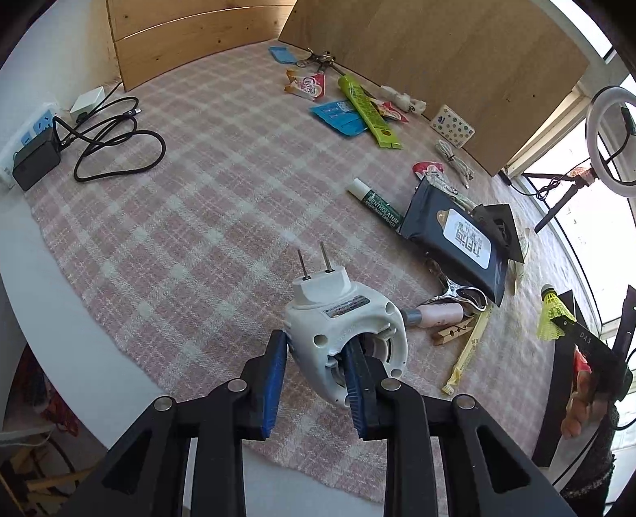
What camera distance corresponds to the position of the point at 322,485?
12.4cm

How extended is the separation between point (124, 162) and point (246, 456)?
0.891 ft

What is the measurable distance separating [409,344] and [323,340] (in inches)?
4.86

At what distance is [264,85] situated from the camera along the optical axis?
0.284 metres

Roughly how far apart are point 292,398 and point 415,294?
14.0cm

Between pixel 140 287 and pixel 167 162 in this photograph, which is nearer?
pixel 140 287

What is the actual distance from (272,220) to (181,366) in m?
0.131

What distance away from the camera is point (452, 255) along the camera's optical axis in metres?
0.212

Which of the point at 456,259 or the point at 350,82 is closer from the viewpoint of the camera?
the point at 456,259

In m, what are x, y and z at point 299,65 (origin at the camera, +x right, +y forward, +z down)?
(-0.031, 0.341, -0.339)

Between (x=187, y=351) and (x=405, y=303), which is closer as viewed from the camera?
(x=187, y=351)

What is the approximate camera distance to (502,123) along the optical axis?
12.69 inches

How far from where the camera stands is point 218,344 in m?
0.148

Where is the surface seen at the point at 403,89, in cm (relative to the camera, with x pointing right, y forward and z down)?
(16.3, 37.8, -32.7)

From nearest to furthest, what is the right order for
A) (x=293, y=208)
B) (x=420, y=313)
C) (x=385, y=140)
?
(x=420, y=313) < (x=293, y=208) < (x=385, y=140)

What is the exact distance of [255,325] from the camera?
0.531ft

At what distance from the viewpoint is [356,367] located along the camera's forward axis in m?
0.087

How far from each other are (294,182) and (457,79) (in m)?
0.392

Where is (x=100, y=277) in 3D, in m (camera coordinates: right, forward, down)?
(-0.164, 0.134, 0.012)

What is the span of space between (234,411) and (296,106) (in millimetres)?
325

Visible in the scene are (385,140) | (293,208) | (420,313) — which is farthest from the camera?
(385,140)

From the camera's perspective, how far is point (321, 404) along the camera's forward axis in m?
0.151

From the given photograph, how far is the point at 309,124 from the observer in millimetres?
268
